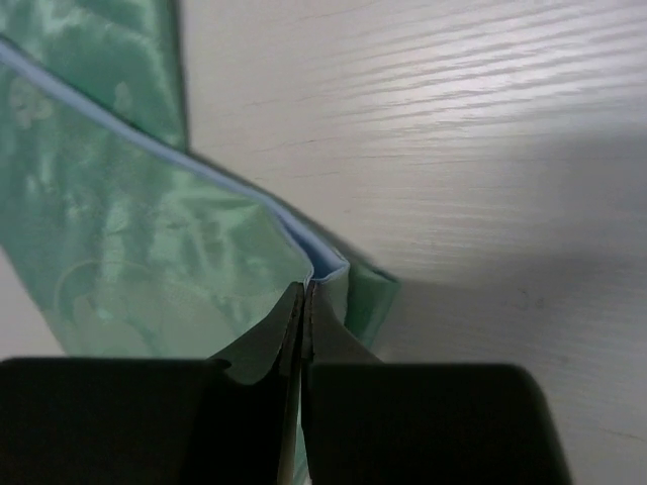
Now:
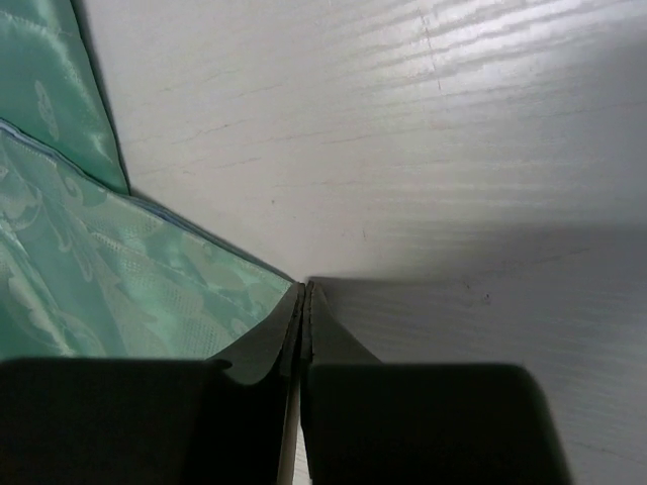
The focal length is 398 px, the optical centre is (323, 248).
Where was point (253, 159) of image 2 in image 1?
[335, 171]
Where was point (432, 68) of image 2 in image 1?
[515, 113]
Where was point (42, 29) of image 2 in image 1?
[143, 39]
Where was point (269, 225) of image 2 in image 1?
[340, 231]
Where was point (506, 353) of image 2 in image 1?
[551, 351]
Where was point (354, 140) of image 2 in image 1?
[437, 164]
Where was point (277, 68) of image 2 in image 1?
[374, 97]
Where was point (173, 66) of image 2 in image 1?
[269, 84]
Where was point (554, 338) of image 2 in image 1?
[594, 339]
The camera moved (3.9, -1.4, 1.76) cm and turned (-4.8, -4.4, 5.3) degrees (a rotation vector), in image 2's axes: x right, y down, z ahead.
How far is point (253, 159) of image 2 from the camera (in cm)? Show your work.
Same point in image 1: (335, 171)
Lens distortion: small
Corrected for the turn = (335, 171) rotated by (4.8, 4.4, -5.3) degrees = (357, 133)
Disparity in x = 357 − 253 = 104 px
Pixels from centre = 357 − 323 = 34 px
Depth = (focal length × move right − pixels from centre × move ahead) ÷ disparity = (398 × 3.9 − 34 × 1.76) ÷ 104 = (1552.2 − 59.84) ÷ 104 = 1492.36 ÷ 104 = 14.3 cm
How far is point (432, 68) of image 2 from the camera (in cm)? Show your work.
Same point in image 1: (515, 113)
Lens distortion: small
Corrected for the turn = (515, 113) rotated by (4.8, 4.4, -5.3) degrees = (546, 48)
Disparity in x = 546 − 432 = 114 px
Pixels from centre = 546 − 323 = 223 px
Depth = (focal length × move right − pixels from centre × move ahead) ÷ disparity = (398 × 3.9 − 223 × 1.76) ÷ 114 = (1552.2 − 392.48) ÷ 114 = 1159.72 ÷ 114 = 10.2 cm
